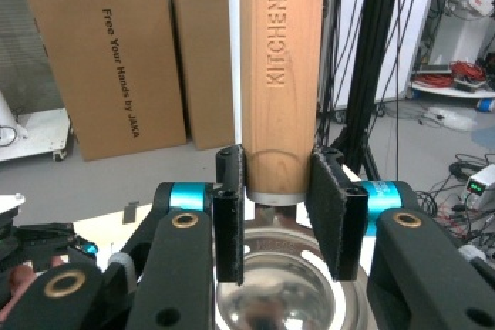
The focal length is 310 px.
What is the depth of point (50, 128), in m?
2.095
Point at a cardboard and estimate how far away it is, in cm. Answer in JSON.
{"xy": [105, 27], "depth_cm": 154.2}
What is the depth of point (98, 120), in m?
1.771
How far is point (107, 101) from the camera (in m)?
1.732
